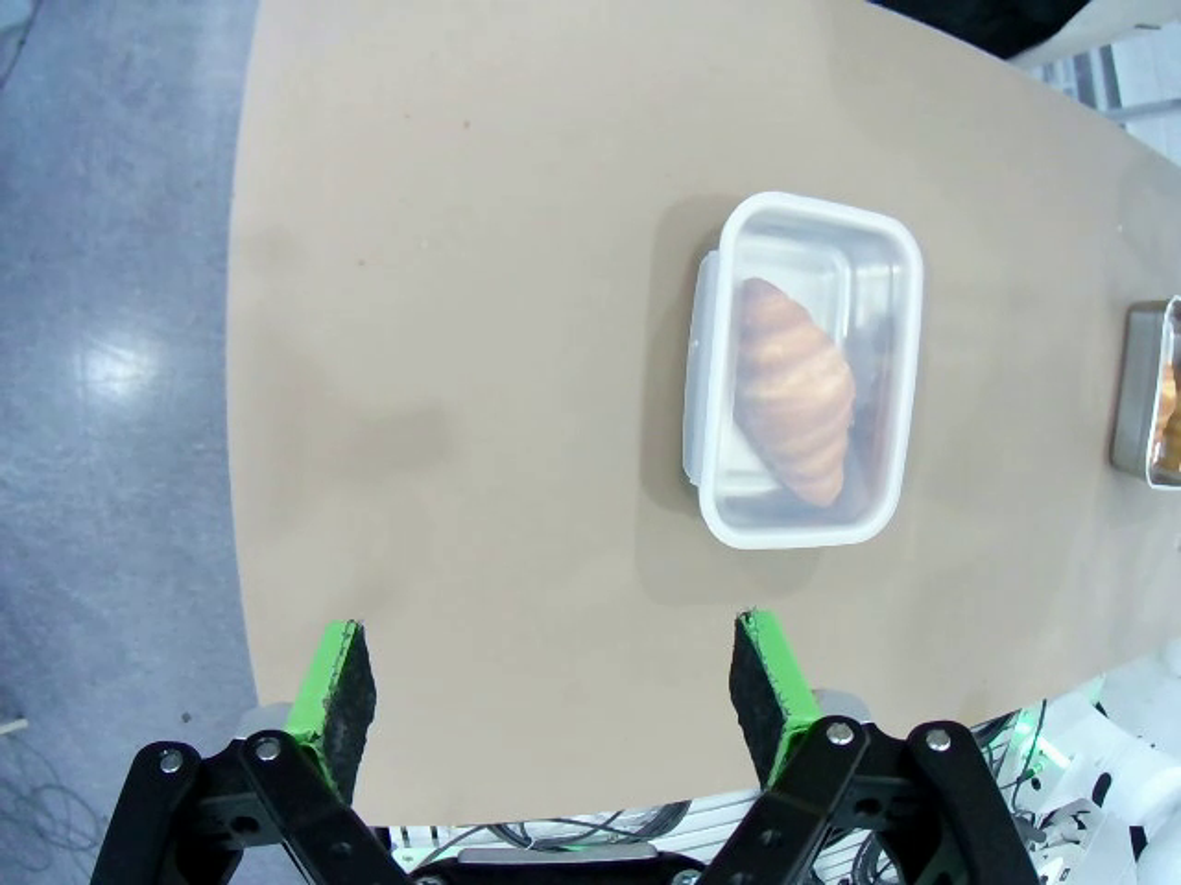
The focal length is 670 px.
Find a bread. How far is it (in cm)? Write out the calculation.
Pixel: (794, 386)
Endpoints: (791, 492), (798, 304)
Span in pixels = sqrt((798 - 791)**2 + (492 - 304)**2) = 188 px
Actual span ~ 12.2 cm
Distance from the camera = focal length * actual span / span in pixels = 670 * 12.2 / 188 = 43.5 cm
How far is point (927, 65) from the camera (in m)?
0.392
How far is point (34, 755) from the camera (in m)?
1.183
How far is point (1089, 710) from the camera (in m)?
0.727
